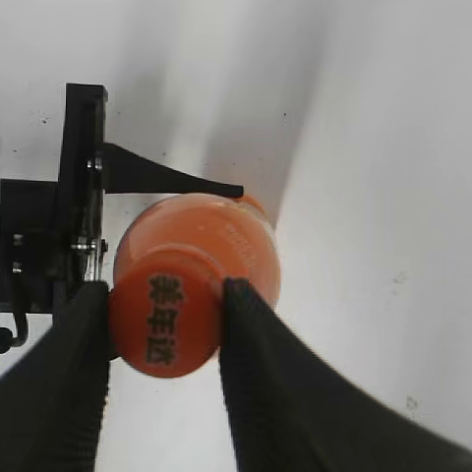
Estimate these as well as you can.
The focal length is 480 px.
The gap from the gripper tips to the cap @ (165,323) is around 6 millimetres.
